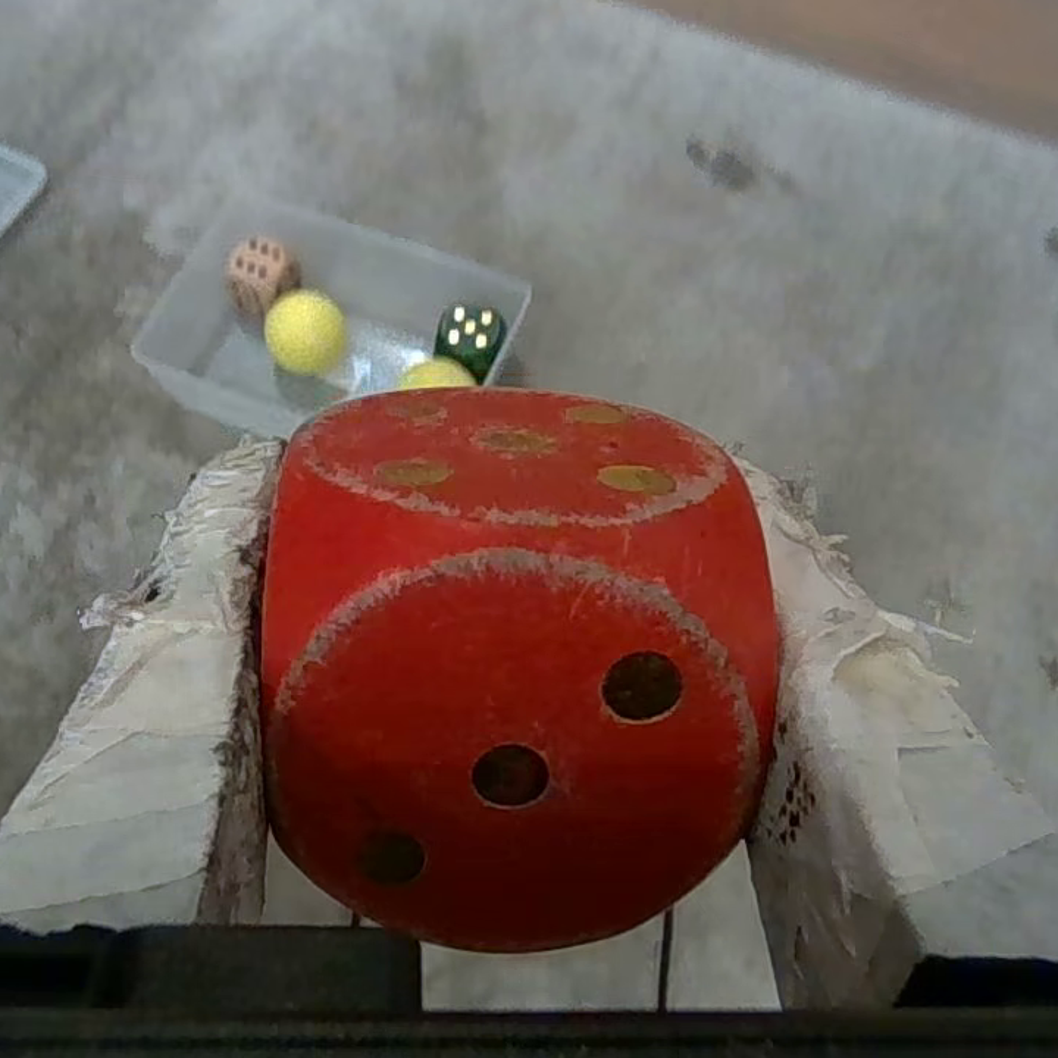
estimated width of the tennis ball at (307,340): 6.2 centimetres
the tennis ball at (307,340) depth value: 74.1 centimetres
